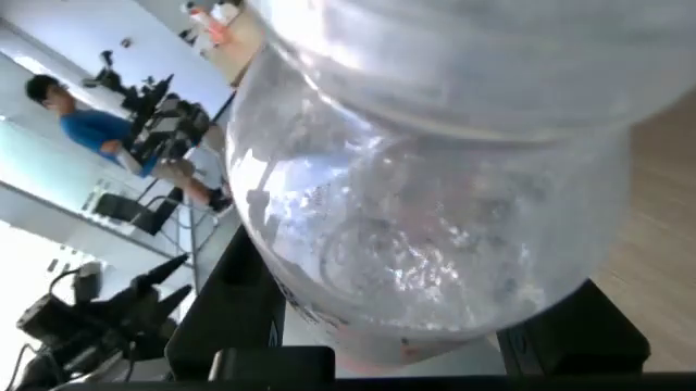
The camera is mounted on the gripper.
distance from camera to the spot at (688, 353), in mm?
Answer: It's roughly 274 millimetres from the lens.
